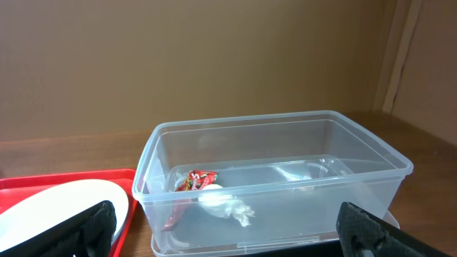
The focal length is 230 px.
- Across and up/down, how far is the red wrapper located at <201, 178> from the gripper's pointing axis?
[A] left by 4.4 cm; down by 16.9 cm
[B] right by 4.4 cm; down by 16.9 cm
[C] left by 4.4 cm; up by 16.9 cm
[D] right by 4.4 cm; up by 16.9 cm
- [A]
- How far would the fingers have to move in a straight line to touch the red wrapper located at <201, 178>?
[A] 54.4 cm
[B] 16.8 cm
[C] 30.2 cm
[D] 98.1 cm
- [C]
